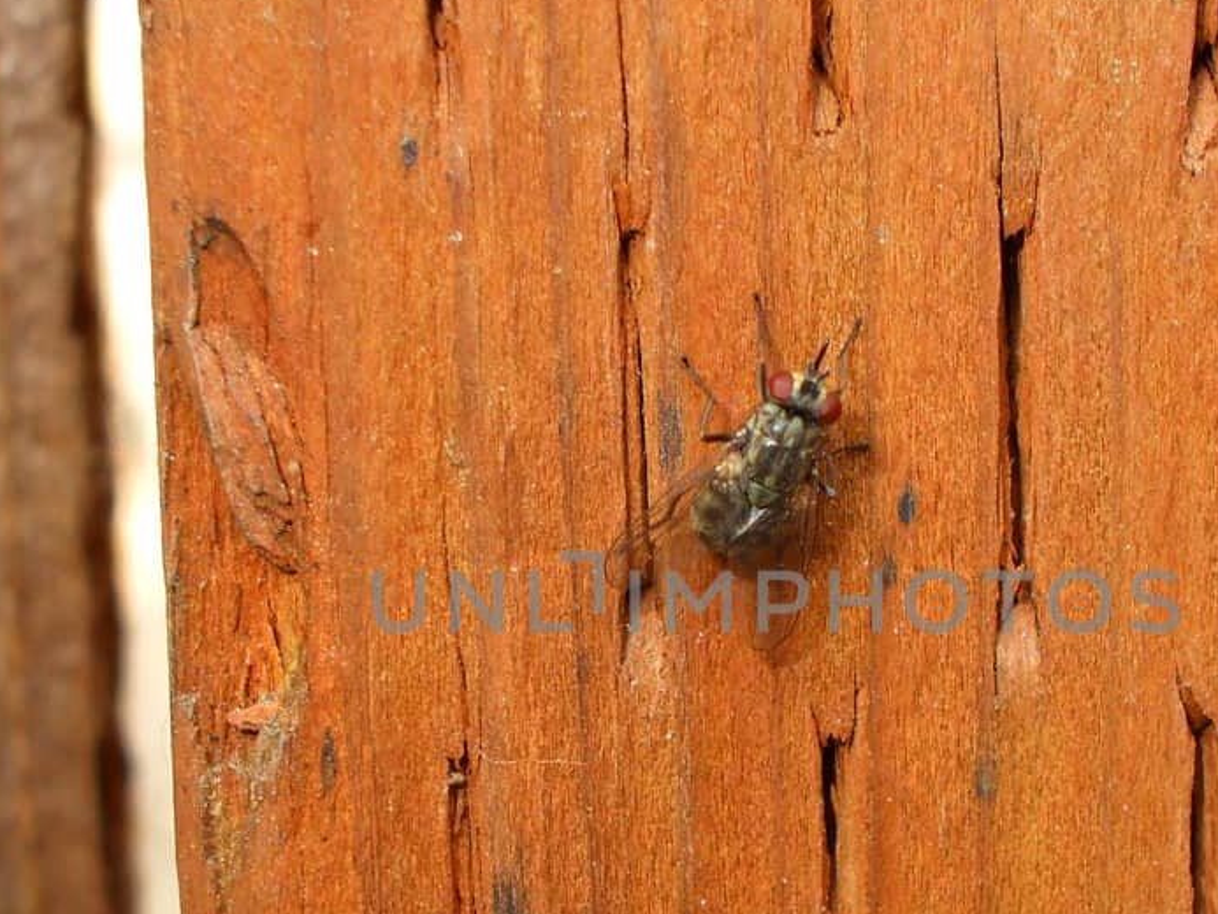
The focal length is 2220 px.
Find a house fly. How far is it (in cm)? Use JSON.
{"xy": [760, 461], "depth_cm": 7.2}
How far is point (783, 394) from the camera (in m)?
0.07
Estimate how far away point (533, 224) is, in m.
0.07
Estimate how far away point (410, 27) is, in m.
0.07
